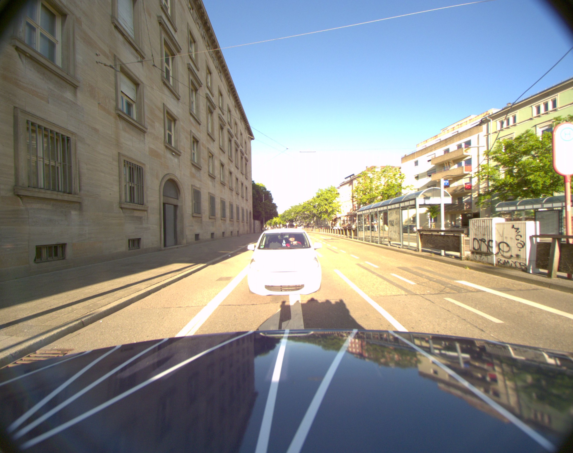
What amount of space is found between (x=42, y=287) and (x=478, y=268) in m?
12.6

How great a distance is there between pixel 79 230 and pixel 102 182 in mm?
2157

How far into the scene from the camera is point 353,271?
7076 mm

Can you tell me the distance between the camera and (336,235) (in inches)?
1118

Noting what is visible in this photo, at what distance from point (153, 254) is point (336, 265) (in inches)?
381

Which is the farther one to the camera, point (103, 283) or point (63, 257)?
point (63, 257)

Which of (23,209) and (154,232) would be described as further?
(154,232)

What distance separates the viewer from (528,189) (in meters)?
20.5

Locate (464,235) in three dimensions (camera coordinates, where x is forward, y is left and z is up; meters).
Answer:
(6.79, -5.97, -0.21)

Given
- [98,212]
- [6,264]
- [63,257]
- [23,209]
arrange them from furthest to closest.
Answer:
[98,212], [63,257], [23,209], [6,264]

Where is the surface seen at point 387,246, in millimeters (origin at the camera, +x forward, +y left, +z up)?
(12834, -6365, -1154)

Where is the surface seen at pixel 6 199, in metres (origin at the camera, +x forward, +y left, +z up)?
(5.34, 7.44, 0.79)

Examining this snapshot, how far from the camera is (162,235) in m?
11.9

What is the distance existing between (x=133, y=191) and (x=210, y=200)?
8993mm

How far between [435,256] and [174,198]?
15.3m

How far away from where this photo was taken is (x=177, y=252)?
40.2 ft

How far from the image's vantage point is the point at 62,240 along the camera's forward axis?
660cm

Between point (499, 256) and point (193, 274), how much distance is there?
9729mm

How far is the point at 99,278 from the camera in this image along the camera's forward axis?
624 centimetres

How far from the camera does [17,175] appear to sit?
5.53 m

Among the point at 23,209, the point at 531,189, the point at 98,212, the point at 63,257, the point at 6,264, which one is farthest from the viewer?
the point at 531,189

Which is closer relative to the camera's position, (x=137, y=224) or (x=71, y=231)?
(x=71, y=231)

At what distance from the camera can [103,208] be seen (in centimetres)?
811
